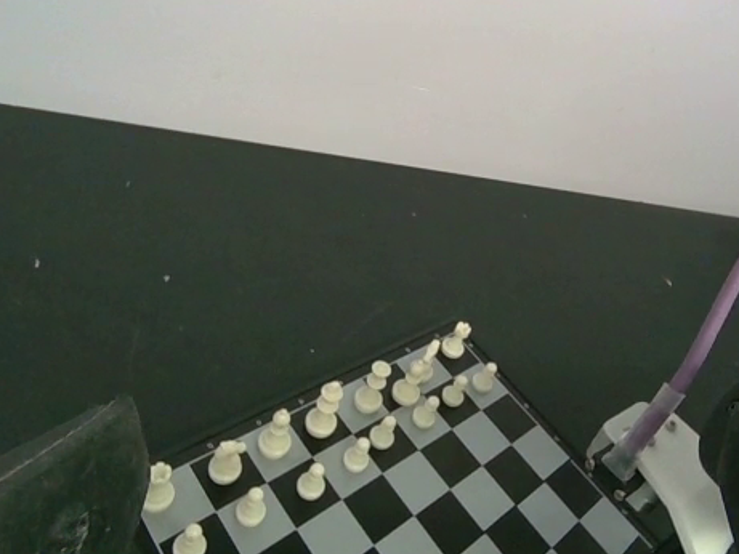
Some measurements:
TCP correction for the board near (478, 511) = 2.5 cm to the right, then 25.5 cm down
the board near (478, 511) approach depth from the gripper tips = 20.2 cm
